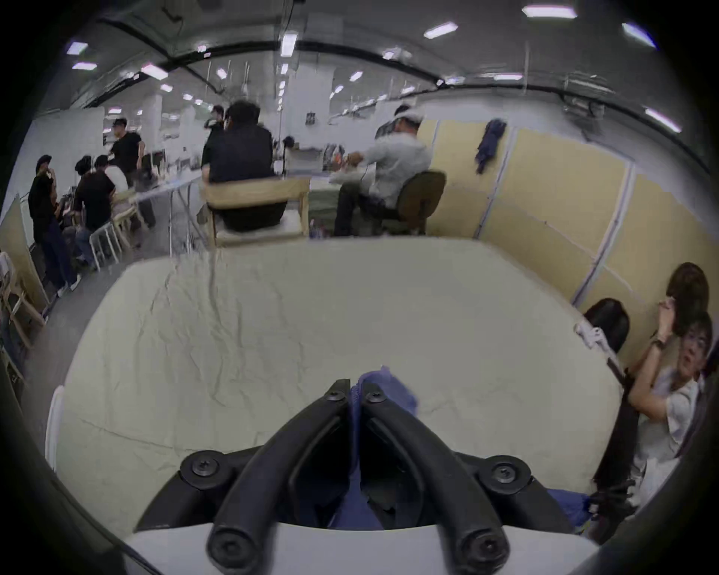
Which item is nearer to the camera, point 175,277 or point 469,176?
point 175,277

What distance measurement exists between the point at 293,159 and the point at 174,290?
5.513m

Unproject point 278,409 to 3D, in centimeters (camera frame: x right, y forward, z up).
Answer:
(-14.3, 32.1, -21.4)

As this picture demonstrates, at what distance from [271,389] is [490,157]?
6.732 ft

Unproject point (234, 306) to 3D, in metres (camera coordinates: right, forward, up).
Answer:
(-0.328, 0.497, -0.048)

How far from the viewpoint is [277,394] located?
0.344m

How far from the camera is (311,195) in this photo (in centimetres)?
164.7

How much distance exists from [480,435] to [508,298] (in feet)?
1.907

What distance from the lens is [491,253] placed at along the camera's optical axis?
1.052 m

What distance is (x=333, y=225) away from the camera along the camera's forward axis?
1897 mm

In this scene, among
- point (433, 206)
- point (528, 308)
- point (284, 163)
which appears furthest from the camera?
point (284, 163)

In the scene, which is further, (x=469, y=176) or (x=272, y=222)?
(x=469, y=176)

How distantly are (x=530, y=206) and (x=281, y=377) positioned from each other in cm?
176.4

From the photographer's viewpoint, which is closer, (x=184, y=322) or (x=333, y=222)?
(x=184, y=322)

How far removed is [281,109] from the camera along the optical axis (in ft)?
13.401

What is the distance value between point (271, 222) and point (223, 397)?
3.000 feet

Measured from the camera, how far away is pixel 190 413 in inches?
10.45

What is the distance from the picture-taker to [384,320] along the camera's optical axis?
1.764 feet

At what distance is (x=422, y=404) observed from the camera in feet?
1.195

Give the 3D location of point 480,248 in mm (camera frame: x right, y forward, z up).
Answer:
(697, 1089, 235)

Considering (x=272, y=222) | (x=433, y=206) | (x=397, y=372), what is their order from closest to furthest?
(x=397, y=372) → (x=272, y=222) → (x=433, y=206)

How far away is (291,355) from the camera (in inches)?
16.47

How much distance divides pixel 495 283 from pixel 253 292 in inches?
35.20
